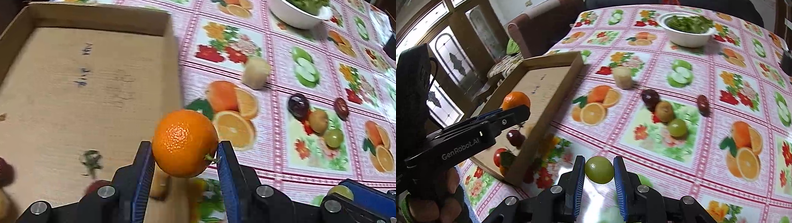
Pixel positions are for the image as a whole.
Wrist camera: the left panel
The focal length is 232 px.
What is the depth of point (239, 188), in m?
0.082
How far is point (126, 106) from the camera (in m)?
0.220
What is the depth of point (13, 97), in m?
0.196
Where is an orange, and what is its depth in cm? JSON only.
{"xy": [185, 142], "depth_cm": 10.5}
